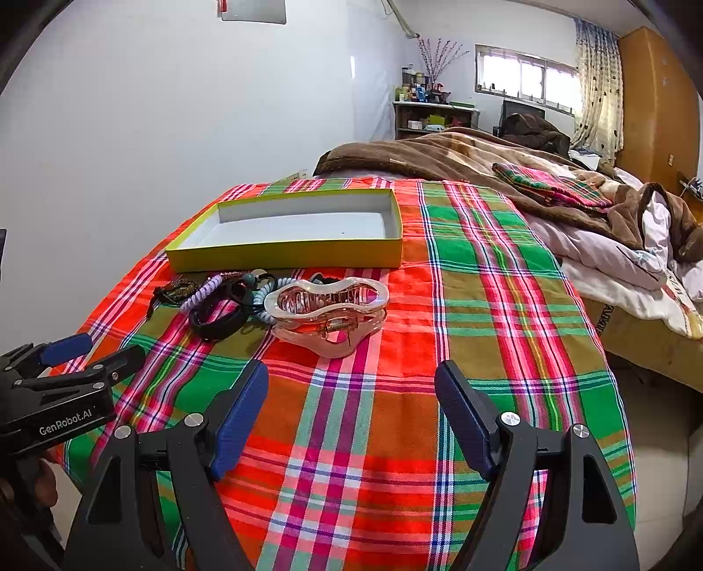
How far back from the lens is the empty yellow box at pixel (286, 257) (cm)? Depth: 27 centimetres.
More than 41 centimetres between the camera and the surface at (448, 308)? no
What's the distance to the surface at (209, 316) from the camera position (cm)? The camera is 23 centimetres from the surface at (209, 316).
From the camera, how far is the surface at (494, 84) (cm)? Roughly 167 centimetres from the viewpoint.
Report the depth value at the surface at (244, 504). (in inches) Depth: 4 inches.
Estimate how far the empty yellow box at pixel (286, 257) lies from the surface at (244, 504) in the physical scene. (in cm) 22 centimetres
